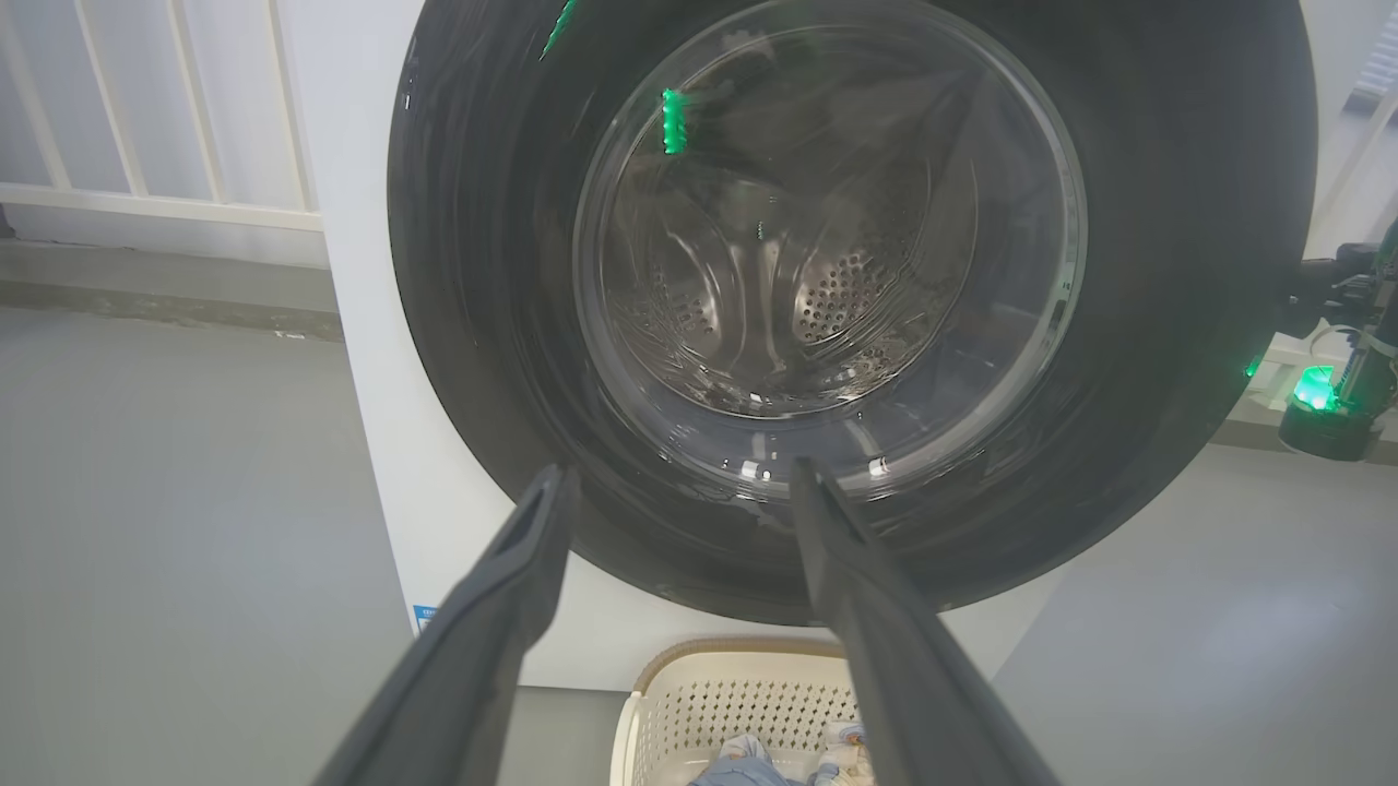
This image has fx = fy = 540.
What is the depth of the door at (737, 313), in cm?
30.2
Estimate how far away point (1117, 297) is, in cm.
30.0
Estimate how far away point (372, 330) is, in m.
0.340
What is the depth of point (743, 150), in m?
0.327
